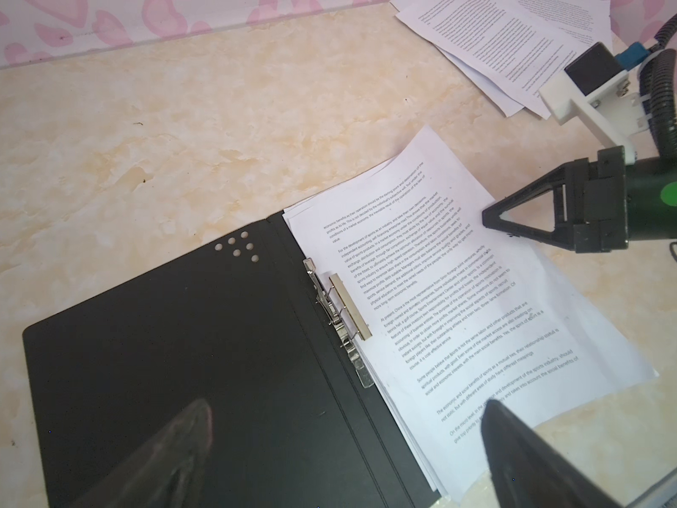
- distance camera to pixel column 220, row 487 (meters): 0.240
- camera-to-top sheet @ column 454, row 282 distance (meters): 0.316
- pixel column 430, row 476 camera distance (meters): 0.250
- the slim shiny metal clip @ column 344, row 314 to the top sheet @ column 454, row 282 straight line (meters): 0.131
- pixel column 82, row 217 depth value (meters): 0.322
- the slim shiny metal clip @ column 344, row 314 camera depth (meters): 0.285
